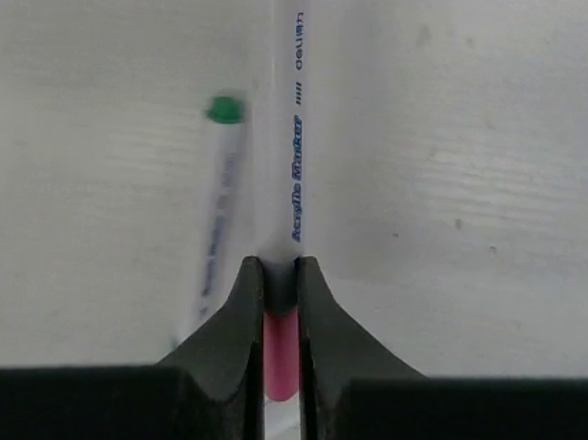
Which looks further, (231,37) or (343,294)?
(343,294)

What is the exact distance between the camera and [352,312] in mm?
209

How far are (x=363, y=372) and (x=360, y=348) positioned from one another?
54mm

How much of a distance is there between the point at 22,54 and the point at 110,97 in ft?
0.11

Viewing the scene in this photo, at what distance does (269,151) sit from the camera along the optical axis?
0.446ft

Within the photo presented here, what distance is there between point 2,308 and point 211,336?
16.4cm

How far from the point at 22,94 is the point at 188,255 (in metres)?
0.08

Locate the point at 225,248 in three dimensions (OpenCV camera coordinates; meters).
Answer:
(-0.024, 0.010, 0.199)

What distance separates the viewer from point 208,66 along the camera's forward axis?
0.18 meters

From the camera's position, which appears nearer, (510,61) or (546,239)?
(510,61)

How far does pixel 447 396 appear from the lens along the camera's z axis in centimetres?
3.4

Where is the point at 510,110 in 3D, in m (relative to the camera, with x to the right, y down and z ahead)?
(0.069, -0.035, 0.177)

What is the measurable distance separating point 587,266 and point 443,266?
0.05 m

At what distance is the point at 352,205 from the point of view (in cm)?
19.3

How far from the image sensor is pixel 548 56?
170 millimetres

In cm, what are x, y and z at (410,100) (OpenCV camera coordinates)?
(3.8, -3.9, 17.9)

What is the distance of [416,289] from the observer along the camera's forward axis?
203 millimetres

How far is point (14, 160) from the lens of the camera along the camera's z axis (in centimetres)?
19.7

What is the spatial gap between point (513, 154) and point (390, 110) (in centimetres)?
4.3

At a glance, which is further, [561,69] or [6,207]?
[6,207]

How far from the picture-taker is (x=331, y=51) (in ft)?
0.57
